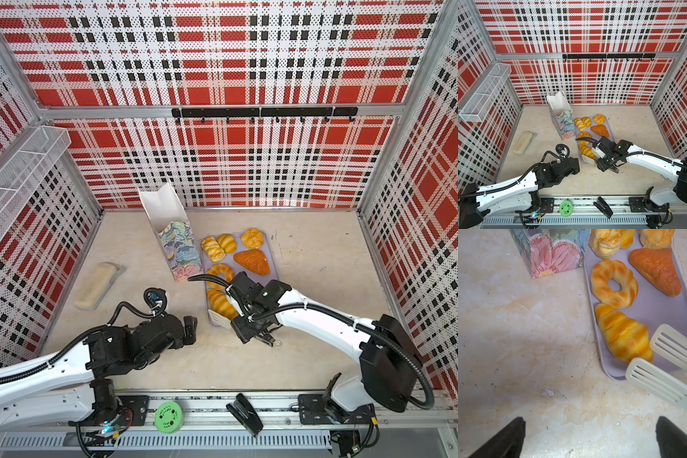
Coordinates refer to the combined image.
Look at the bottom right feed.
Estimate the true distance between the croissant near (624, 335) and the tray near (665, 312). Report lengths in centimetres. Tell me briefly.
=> A string stretched from the croissant near (624, 335) to the tray near (665, 312) would measure 16.8 centimetres.
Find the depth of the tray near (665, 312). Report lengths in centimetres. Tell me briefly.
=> Along the camera's viewing axis, the tray near (665, 312) is 32.4 centimetres out.
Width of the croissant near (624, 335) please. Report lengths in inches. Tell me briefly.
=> The real width of the croissant near (624, 335) is roughly 2.7 inches.
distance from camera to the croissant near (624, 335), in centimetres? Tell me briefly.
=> The estimated depth of the croissant near (624, 335) from the camera is 22.7 centimetres.
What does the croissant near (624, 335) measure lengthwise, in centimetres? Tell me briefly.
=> In the real world, the longest dimension of the croissant near (624, 335) is about 11.3 centimetres.
